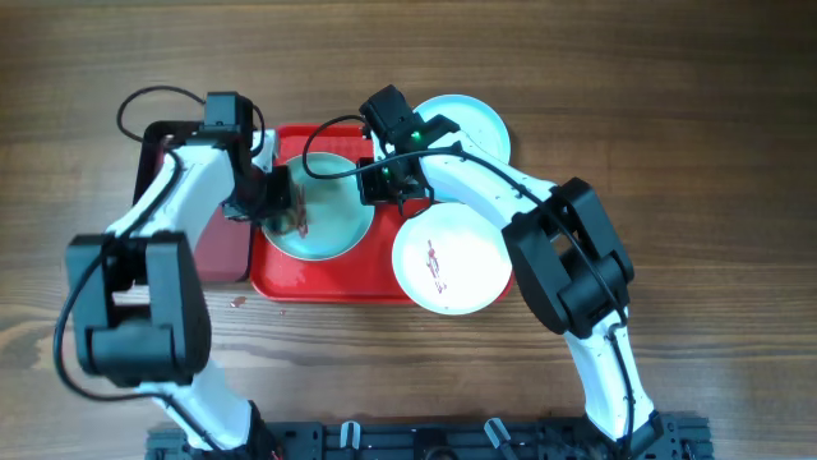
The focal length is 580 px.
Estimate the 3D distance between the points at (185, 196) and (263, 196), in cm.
25.1
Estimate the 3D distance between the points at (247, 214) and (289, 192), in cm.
6.7
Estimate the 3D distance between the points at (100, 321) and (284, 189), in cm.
38.3
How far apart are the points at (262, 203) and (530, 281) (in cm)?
41.8
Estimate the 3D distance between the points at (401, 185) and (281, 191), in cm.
16.9
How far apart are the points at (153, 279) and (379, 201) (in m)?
0.423
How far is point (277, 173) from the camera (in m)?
0.825
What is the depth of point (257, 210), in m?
0.816
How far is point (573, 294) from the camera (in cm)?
53.8
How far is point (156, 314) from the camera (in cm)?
46.5
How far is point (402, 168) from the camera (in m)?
0.693
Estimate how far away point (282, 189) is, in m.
0.818
